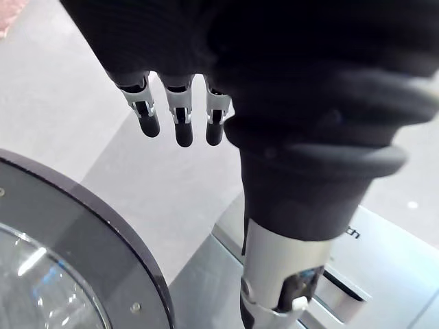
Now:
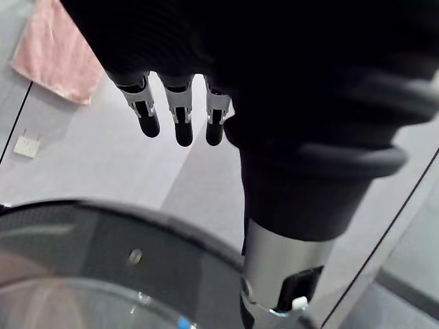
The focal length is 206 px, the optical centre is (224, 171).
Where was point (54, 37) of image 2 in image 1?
out of view
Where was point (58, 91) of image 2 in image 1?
out of view
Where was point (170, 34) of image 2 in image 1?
on the gripper
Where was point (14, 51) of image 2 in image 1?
out of view
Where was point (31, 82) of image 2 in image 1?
out of view
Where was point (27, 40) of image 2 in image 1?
out of view
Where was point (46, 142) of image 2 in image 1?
out of view
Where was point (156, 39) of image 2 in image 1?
on the gripper
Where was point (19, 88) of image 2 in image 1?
out of view
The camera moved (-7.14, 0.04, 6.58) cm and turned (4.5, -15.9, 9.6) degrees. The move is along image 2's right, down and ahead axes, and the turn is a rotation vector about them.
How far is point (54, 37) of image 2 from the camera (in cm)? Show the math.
In image 1: out of view, so can't triangulate
Depth by eye ~ 80.2 cm
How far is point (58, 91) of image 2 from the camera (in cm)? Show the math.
In image 1: out of view, so can't triangulate
Depth by eye ~ 87.9 cm
